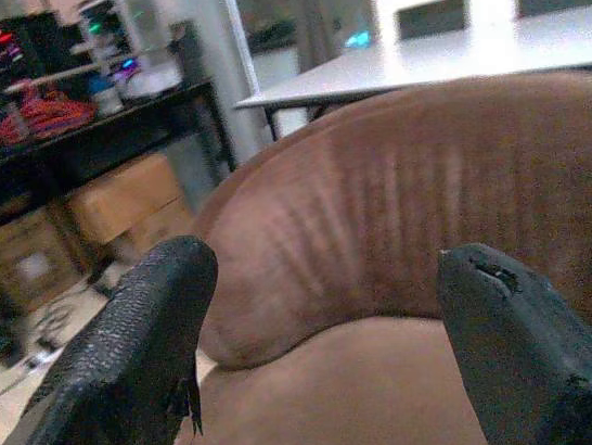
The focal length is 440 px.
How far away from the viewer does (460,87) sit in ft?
2.272

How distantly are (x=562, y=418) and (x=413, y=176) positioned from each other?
0.652 meters

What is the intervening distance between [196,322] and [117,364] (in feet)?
0.087

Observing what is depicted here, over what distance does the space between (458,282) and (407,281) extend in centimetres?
65.4

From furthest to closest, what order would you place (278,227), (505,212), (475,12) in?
(475,12), (278,227), (505,212)

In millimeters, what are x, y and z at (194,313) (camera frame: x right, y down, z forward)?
(-19, 17, 82)

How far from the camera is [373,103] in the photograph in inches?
29.77

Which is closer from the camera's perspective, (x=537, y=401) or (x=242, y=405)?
(x=537, y=401)

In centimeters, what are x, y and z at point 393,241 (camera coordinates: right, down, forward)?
(15.5, 3.1, 71.1)

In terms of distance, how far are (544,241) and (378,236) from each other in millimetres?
236

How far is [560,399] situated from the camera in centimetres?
6.0

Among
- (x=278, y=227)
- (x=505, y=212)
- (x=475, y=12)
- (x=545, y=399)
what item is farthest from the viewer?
(x=475, y=12)

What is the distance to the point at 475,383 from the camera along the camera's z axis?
80 mm

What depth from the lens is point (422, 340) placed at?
68.5 cm

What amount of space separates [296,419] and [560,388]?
584 millimetres

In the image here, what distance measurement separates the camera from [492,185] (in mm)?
626

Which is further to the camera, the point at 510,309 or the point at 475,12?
the point at 475,12

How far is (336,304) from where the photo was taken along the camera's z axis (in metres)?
0.766

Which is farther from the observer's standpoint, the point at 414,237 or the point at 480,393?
the point at 414,237

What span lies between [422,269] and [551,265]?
0.593 feet

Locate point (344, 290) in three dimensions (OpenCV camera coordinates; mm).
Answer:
(82, 116, 757)

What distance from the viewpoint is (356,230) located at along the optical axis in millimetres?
729

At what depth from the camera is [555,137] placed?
0.580 meters
